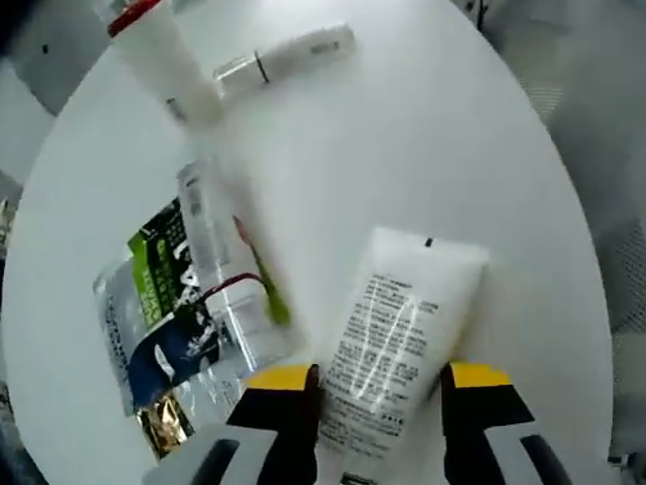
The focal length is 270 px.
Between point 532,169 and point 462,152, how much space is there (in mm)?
51

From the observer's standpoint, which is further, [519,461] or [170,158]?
[170,158]

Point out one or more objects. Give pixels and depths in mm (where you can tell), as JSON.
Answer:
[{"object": "clear bottle", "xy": [223, 279]}, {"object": "round white table", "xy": [447, 149], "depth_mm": 151}]

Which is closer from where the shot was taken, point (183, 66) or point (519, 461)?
point (519, 461)

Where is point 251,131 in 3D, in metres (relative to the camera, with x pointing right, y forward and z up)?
(-0.055, 0.187, 0.081)

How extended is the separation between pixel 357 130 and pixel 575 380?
0.687ft

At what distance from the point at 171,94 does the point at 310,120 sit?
11.0 centimetres

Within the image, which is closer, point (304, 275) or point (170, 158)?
point (304, 275)

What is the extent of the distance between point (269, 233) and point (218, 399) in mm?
99

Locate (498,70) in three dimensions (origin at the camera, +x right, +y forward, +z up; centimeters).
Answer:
(14.7, 16.9, 15.8)

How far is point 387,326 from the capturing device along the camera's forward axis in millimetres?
106

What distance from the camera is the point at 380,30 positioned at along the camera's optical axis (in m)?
0.211

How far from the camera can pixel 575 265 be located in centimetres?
11.0

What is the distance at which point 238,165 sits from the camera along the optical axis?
0.583ft

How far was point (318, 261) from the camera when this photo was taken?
14.3cm

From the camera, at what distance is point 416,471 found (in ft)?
0.315

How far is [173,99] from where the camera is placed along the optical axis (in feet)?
0.530

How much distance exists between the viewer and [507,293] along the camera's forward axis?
0.117 meters
